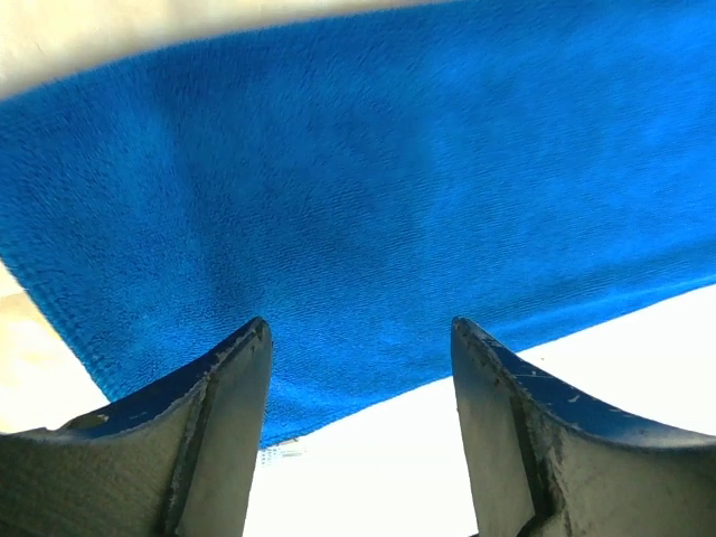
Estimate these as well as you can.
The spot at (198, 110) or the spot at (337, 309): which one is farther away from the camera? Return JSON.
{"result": "spot at (337, 309)"}
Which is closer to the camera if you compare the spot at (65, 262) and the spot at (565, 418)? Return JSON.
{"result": "spot at (565, 418)"}
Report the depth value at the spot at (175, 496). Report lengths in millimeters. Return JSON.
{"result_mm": 71}
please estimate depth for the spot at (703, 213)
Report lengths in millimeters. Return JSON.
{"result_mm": 214}
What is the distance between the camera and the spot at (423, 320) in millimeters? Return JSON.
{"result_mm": 198}
